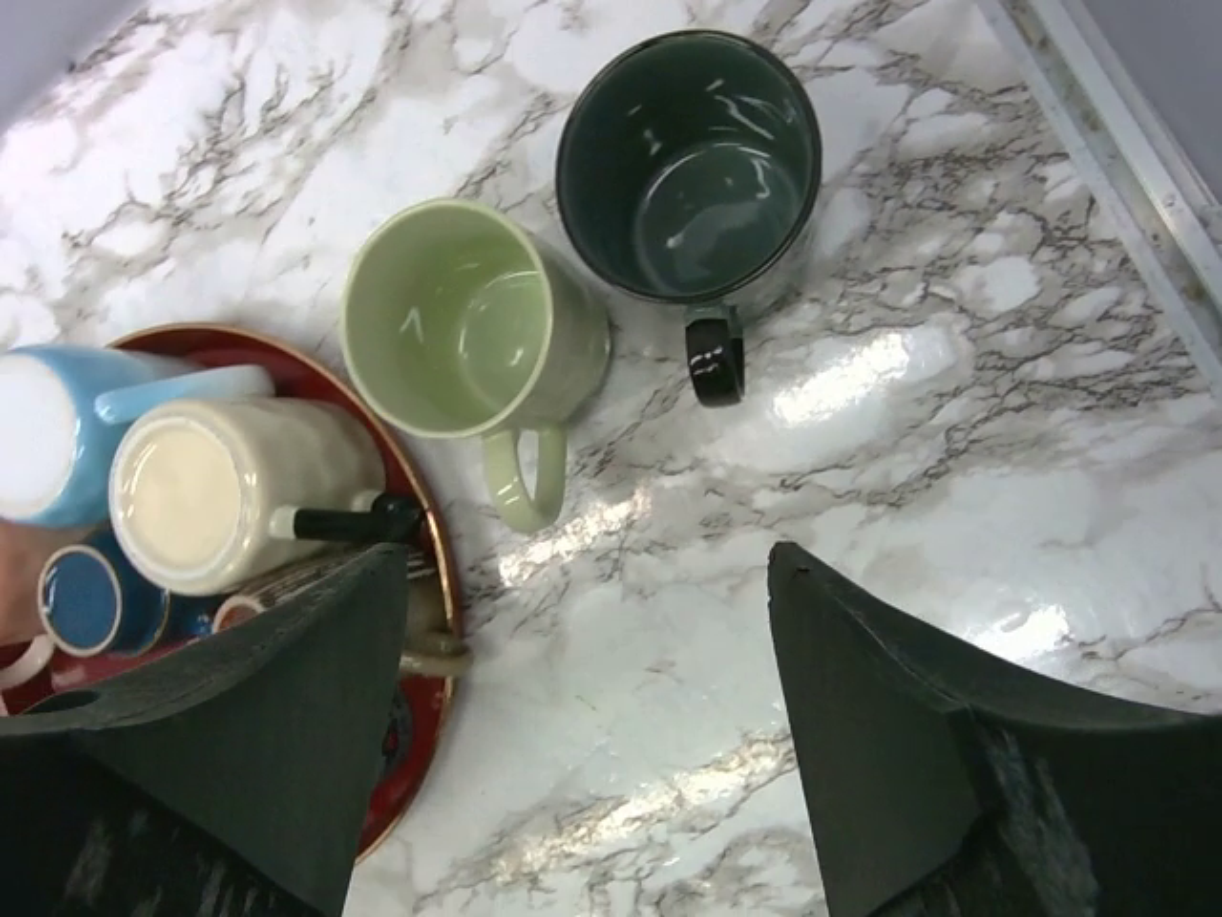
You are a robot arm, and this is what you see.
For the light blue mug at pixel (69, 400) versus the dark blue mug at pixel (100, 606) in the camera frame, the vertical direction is up.
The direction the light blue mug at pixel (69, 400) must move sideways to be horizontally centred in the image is right.
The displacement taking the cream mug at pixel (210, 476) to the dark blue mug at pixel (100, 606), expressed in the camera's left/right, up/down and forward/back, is 63 millimeters to the left, 58 millimeters down and 24 millimeters forward.
